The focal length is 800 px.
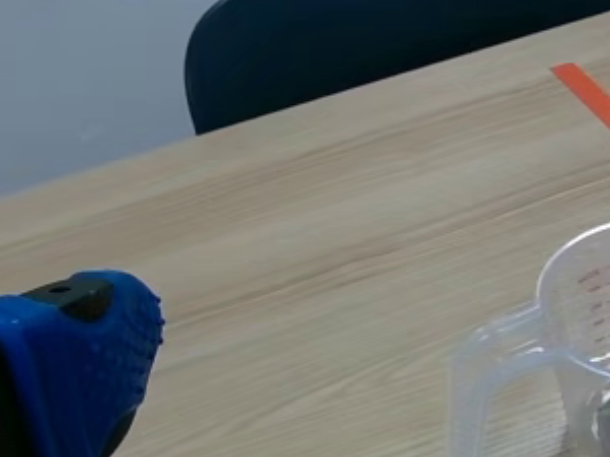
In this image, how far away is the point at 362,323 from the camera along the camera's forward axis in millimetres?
446

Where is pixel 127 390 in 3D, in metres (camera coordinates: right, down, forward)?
(-0.023, 0.021, 0.106)

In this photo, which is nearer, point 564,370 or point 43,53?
point 564,370

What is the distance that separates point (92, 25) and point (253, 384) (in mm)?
642

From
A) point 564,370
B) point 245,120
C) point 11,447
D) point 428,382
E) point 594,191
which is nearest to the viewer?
point 11,447

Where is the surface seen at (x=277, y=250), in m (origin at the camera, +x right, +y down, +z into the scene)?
(-0.016, 0.015, 0.518)

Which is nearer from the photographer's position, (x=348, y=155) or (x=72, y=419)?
(x=72, y=419)

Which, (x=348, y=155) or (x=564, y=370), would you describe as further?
(x=348, y=155)

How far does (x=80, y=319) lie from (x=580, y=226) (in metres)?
0.41

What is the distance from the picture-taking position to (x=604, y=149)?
51.6 centimetres

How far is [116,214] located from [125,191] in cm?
2.7

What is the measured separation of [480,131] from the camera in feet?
1.87

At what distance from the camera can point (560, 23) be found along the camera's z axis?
0.70 metres

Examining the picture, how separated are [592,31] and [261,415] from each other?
434 mm

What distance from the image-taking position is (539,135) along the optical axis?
0.55 meters

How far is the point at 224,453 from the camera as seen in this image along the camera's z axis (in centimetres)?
39.9

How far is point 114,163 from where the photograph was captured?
2.168 feet

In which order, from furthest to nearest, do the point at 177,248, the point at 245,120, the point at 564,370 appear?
the point at 245,120, the point at 177,248, the point at 564,370

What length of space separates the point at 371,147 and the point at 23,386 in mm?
512

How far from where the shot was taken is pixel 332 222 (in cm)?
52.8

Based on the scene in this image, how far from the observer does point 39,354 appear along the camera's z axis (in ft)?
0.30

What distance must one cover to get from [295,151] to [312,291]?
0.16 metres

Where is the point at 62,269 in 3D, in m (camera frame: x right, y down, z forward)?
(-0.162, 0.028, 0.564)
